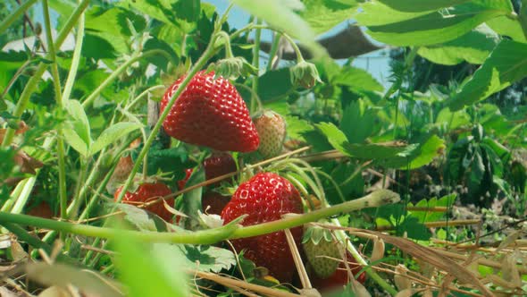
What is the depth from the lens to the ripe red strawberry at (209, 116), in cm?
28.9
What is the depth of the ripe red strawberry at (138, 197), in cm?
29.0
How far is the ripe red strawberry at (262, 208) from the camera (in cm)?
26.6
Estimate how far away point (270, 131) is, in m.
0.317
